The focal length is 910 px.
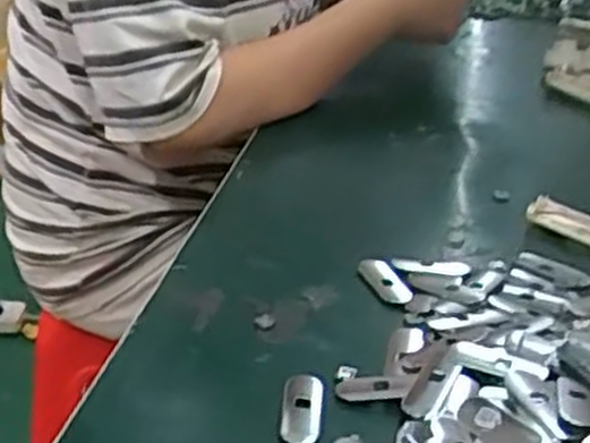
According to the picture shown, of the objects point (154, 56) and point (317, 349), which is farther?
point (154, 56)

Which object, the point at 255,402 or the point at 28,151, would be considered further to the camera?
the point at 28,151

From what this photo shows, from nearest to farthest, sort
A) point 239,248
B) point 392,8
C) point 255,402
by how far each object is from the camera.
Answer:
point 255,402, point 239,248, point 392,8

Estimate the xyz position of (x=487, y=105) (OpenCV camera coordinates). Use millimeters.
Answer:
(171, -103, 813)

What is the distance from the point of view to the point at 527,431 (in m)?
0.40

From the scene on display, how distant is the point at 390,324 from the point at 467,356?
5.7 cm

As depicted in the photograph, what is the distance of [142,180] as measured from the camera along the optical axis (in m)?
0.88

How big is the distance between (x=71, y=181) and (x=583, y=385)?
1.924ft

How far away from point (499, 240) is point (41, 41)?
484 millimetres

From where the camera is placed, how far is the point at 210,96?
2.421 ft

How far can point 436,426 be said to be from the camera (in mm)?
408

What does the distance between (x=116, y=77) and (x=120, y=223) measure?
20.4 centimetres

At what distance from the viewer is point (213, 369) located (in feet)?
1.55

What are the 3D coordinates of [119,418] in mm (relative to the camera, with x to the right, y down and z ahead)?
(-85, 95, 433)

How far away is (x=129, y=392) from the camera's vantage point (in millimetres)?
453

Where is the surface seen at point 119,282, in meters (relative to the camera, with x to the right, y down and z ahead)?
(-0.172, 0.060, 0.884)

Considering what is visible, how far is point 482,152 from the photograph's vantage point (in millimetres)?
717

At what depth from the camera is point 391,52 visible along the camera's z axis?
849 mm

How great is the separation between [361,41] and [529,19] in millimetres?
322

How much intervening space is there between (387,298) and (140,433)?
0.18 m

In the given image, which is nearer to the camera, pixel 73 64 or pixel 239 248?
pixel 239 248

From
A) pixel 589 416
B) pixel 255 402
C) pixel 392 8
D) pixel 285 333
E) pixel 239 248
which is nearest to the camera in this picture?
pixel 589 416

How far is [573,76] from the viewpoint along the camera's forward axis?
2.760 feet
